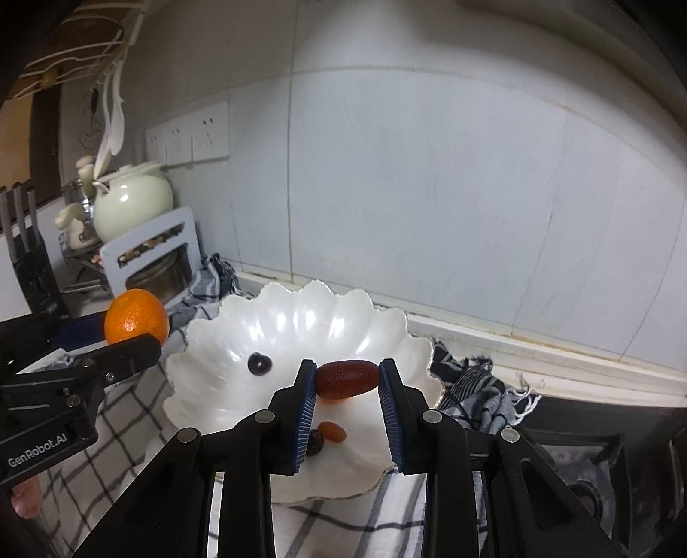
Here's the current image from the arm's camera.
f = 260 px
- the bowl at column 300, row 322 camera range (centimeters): 35.5
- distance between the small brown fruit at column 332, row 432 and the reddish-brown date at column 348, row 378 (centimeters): 15.5
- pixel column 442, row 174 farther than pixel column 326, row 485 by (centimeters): 8.2
